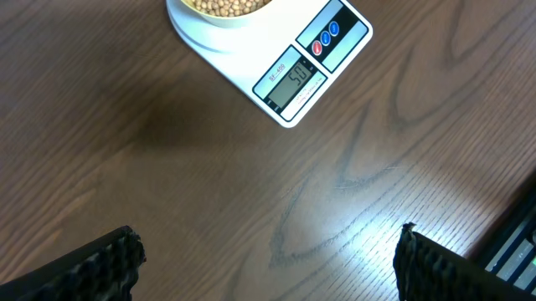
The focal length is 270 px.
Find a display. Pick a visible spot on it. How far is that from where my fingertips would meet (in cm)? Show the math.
Where the fingertips would meet: at (267, 247), depth: about 9.5 cm
Display: at (298, 75), depth: about 29.8 cm
Forward = object depth - fingertip depth = 29.8 - 9.5 = 20.3 cm
Right of the fingertips: about 3.2 cm
Down from the fingertips: about -11.6 cm
Total distance = sqrt(forward^2 + right^2 + down^2) = sqrt(20.3^2 + 3.2^2 + (-11.6)^2) = 23.6 cm
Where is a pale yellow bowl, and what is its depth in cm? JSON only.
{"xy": [228, 22], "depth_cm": 24.9}
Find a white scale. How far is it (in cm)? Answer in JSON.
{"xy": [283, 55], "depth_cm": 29.6}
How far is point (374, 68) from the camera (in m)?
0.316
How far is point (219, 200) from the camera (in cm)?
31.0
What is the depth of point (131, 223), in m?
0.309
